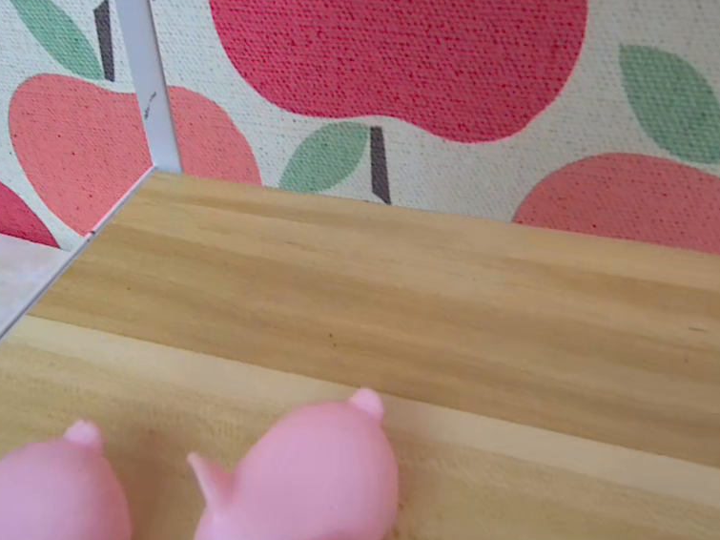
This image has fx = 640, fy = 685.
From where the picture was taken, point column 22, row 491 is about 106 mm away.
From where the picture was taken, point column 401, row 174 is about 366 mm away.
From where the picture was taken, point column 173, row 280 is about 189 mm away.
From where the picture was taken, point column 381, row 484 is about 112 mm away.
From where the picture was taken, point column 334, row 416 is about 119 mm away.
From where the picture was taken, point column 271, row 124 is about 373 mm away.
